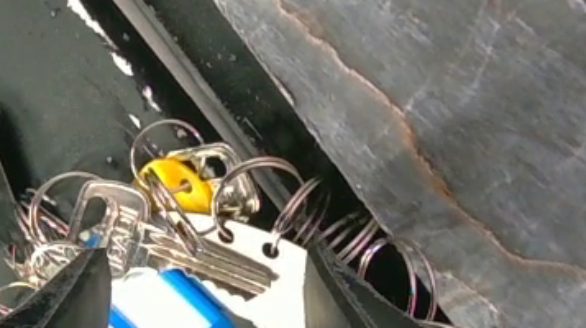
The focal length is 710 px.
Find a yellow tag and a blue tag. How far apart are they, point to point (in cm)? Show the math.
Yellow tag: pixel (191, 189), depth ≈ 16.9 cm
Blue tag: pixel (173, 325), depth ≈ 17.7 cm
Gap across the image ≈ 3.5 cm
Depth gap = 17.7 − 16.9 = 0.8 cm
Distance = √(gap across the image² + depth gap²) = √(3.5² + 0.8²) = 3.6 cm
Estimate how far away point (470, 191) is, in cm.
13.8
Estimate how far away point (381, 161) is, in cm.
14.6
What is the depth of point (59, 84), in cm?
18.2
